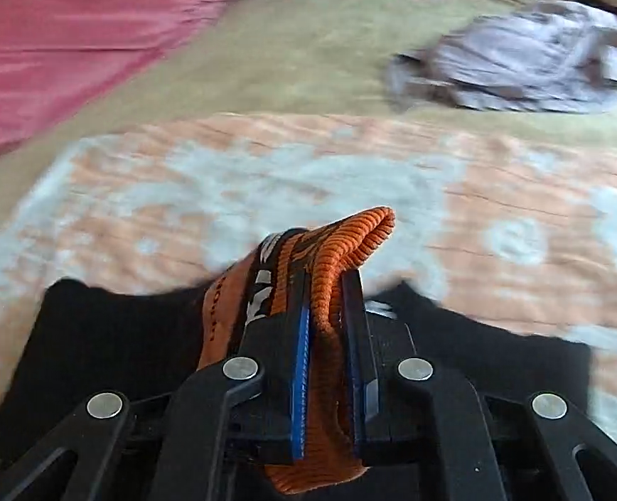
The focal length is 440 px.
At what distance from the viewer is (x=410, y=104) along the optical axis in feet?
2.03

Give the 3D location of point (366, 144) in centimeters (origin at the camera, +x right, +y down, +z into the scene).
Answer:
(7.3, -13.2, 53.3)

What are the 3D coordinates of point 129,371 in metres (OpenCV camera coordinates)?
(-0.123, 0.088, 0.279)

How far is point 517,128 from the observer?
0.55 meters

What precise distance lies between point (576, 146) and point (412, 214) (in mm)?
300

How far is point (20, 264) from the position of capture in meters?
0.40

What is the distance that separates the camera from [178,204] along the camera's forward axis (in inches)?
18.37

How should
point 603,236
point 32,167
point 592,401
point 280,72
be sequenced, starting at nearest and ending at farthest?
point 592,401
point 603,236
point 32,167
point 280,72

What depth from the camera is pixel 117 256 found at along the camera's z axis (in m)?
0.41

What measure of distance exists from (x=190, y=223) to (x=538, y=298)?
13.32 inches

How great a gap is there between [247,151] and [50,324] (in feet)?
1.07

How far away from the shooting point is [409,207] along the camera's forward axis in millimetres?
432

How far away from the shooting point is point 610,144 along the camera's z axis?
50.8 centimetres

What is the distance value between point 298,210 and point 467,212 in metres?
0.17

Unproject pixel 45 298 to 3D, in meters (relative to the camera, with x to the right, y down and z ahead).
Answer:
(-0.224, 0.050, 0.325)

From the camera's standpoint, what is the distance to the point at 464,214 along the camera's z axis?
0.42 m

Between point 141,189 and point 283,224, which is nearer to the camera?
point 283,224

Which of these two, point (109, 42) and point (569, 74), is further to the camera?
point (109, 42)

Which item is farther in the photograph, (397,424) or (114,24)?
(114,24)

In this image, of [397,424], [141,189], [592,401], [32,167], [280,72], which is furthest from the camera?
[280,72]

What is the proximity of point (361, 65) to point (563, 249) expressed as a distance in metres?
0.57

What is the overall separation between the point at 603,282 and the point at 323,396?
34.3cm

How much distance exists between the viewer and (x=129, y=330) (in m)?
0.31
